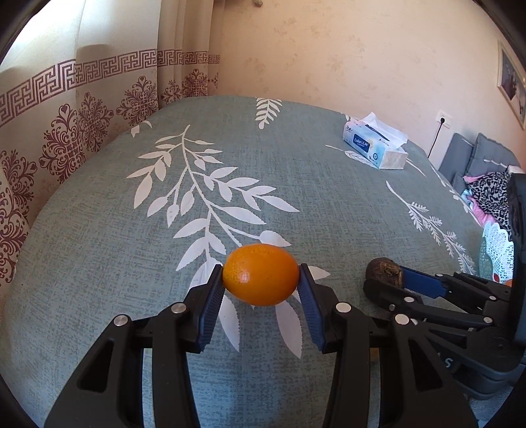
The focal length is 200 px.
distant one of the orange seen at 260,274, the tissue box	The tissue box.
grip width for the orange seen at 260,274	1.7 inches.
